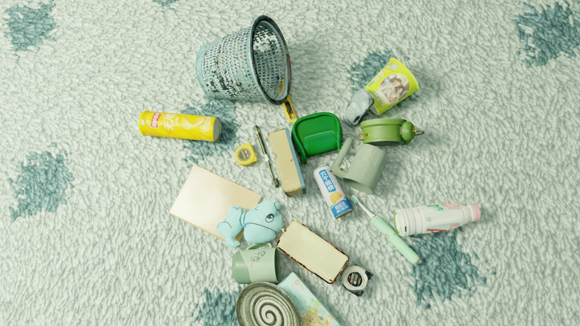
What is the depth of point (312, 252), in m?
0.974
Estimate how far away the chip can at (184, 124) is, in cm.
114.1
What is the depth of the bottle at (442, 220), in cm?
100.6
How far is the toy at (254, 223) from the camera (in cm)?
105.4
